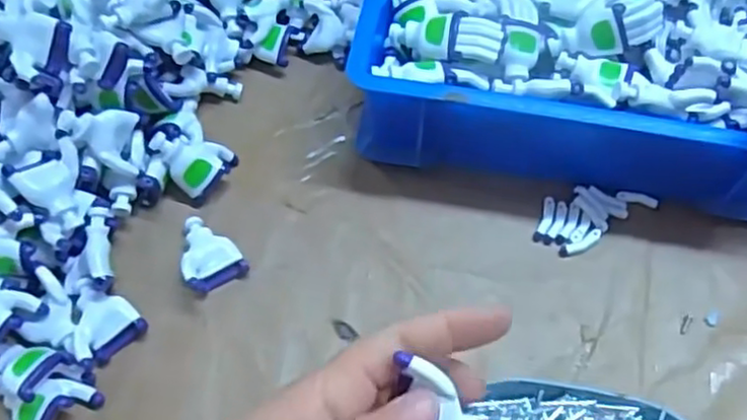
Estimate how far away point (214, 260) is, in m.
0.355
